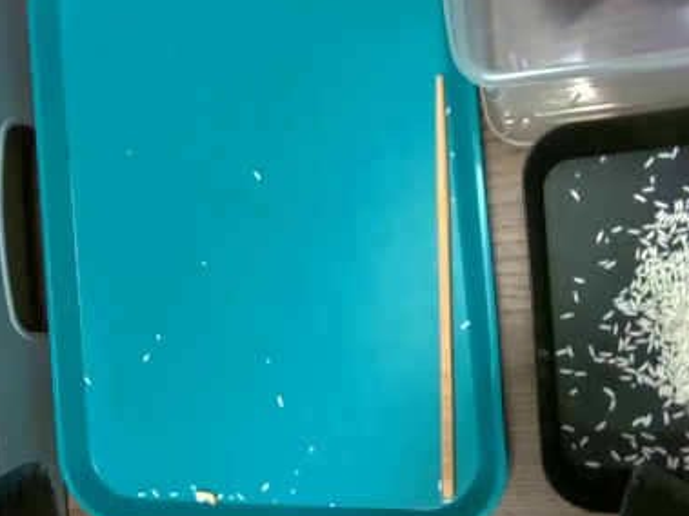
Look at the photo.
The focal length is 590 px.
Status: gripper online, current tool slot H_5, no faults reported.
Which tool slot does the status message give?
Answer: Tool slot H_5
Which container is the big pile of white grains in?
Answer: The black tray on the right
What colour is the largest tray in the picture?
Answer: The largest tray is turquoise blue.
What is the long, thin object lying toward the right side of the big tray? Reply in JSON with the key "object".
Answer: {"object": "wooden stick"}
Tell me by how much the spot at (126, 502) is farther from the camera than the spot at (471, 246). (in inches)
Answer: About 2.6 inches.
